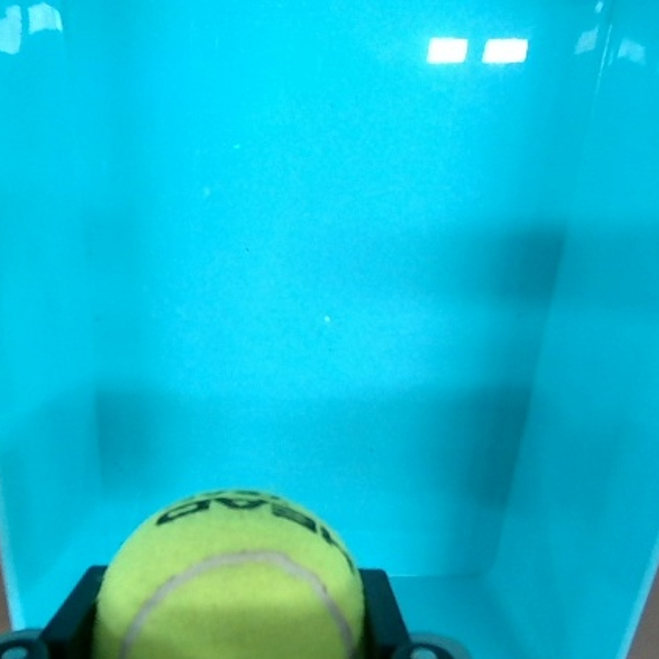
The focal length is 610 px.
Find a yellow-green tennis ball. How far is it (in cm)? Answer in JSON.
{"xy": [225, 639], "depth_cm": 11.8}
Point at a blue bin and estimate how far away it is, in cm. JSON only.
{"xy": [406, 266], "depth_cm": 28.1}
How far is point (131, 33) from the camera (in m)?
0.238
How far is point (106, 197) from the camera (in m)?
0.261
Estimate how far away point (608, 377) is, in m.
0.241
